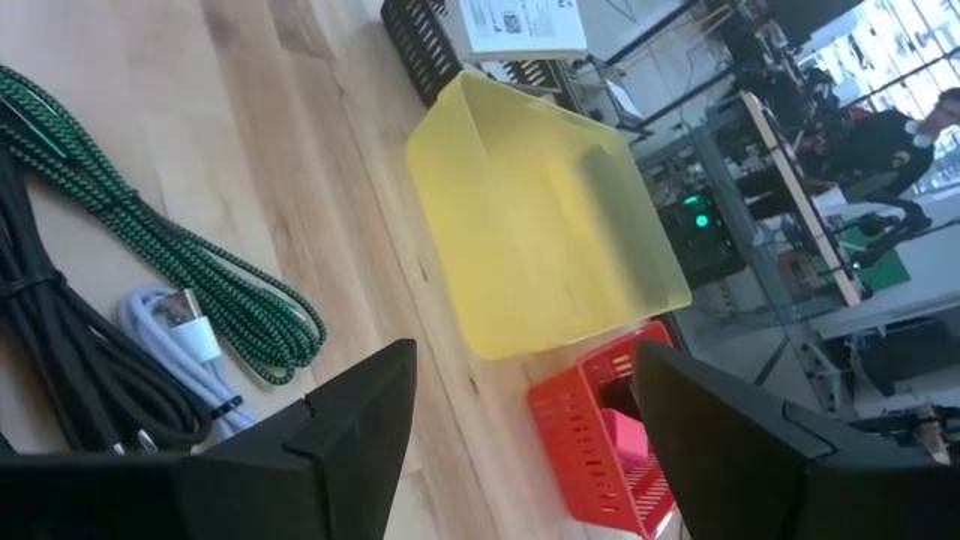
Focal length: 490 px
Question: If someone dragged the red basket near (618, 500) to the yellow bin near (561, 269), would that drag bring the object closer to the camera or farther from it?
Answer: Farther

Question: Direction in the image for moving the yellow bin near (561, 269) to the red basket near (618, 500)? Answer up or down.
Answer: Down

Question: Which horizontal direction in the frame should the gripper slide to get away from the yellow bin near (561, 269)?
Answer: Left

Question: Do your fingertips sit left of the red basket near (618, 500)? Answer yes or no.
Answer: Yes

